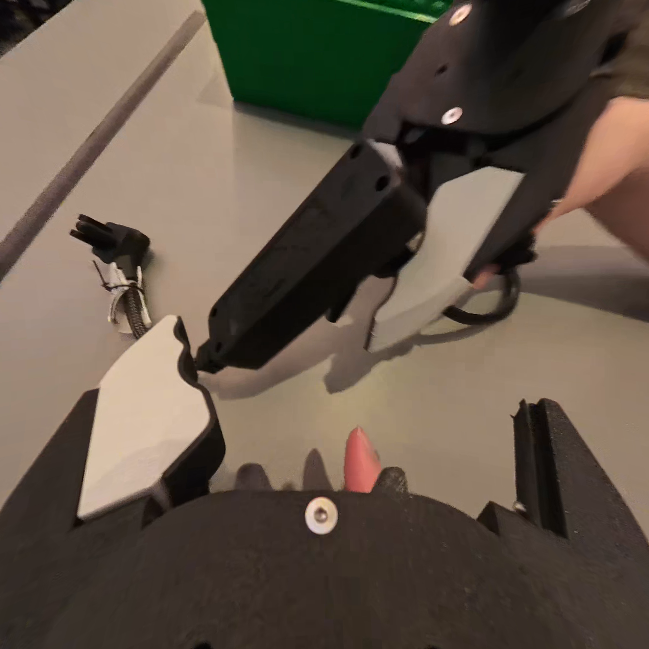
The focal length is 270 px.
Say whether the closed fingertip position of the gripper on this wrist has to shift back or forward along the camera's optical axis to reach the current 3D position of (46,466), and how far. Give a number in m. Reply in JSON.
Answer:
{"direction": "back", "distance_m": 0.084}

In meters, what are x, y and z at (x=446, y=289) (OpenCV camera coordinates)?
(0.050, -0.014, 0.111)

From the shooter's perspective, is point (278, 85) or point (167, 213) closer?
point (167, 213)

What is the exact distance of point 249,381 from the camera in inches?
7.86

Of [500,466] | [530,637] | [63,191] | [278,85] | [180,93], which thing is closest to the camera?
[530,637]

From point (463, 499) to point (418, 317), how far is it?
0.240 ft

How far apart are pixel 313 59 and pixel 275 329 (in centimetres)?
29.4

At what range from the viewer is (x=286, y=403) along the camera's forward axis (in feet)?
0.643

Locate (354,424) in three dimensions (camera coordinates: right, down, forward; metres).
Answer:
(0.021, 0.071, 0.194)

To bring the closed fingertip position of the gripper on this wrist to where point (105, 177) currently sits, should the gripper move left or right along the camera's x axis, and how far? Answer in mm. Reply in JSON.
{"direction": "left", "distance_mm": 210}

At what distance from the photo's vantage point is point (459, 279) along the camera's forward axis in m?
0.109

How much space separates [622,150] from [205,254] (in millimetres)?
273

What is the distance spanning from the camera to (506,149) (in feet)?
0.337

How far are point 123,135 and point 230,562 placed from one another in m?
0.389

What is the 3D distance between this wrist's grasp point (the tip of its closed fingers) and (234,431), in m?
0.110

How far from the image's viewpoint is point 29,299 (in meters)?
0.210

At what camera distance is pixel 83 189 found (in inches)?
9.99

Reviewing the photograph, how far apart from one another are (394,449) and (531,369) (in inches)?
5.21

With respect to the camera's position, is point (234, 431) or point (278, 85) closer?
point (234, 431)

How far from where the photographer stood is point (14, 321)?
203mm

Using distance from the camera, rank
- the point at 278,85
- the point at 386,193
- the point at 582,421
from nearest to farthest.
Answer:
the point at 386,193
the point at 582,421
the point at 278,85

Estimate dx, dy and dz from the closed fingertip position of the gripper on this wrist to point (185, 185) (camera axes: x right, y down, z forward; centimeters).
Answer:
(-13.5, -12.7, 12.2)

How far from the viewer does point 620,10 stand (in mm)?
85

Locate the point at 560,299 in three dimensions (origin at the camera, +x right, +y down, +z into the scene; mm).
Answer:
(217, -23, 250)

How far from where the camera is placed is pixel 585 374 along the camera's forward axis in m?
0.223

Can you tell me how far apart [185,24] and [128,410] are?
54.6 centimetres
